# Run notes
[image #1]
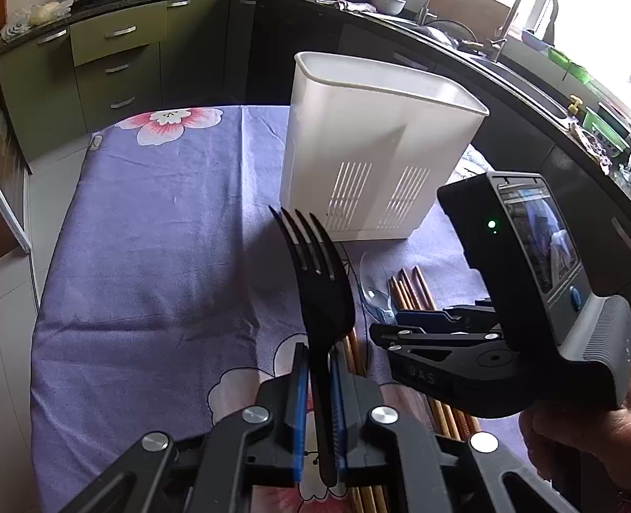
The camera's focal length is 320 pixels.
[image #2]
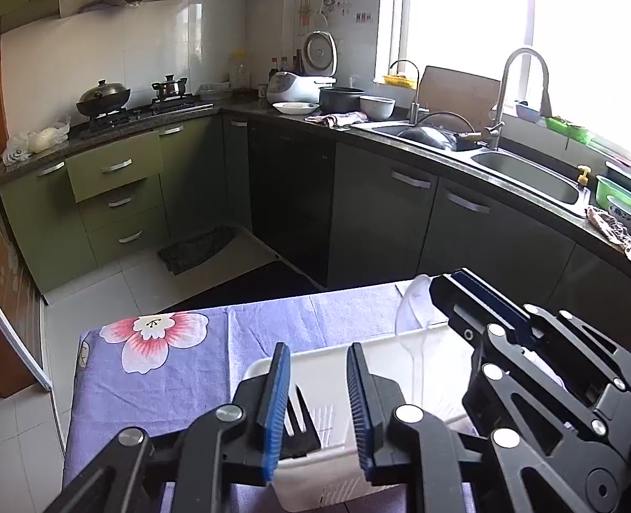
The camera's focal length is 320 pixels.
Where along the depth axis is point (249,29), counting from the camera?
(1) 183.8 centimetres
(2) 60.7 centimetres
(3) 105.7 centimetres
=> 1
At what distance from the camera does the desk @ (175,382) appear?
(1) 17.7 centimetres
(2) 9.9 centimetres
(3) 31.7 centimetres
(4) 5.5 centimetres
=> 3
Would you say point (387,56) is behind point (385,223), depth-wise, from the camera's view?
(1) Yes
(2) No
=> 1
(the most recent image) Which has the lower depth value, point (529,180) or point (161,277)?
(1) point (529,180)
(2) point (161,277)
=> 1
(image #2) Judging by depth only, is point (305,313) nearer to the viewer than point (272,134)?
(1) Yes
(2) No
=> 1
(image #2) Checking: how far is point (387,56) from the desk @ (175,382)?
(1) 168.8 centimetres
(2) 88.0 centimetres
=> 1
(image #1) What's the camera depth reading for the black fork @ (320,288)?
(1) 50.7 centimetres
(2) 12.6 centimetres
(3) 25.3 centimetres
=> 2
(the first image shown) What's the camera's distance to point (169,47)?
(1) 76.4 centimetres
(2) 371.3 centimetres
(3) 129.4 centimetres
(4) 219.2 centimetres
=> 3
